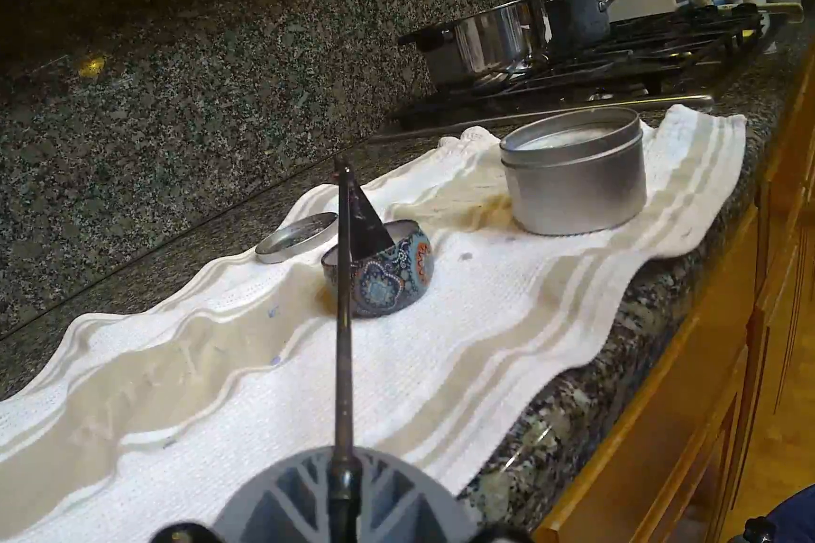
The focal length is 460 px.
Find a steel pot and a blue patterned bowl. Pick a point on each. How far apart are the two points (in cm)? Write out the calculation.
Steel pot: at (575, 165), depth ~ 23.1 cm
Blue patterned bowl: at (394, 276), depth ~ 23.4 cm
Difference in the image plane ~ 11.2 cm
Depth difference = 23.4 - 23.1 = 0.3 cm
Total distance = sqrt(difference in the image plane**2 + depth difference**2) = sqrt(11.2**2 + 0.3**2) = 11.2 cm
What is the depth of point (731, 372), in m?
0.423
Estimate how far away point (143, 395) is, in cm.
25.6
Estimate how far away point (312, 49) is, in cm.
73.2
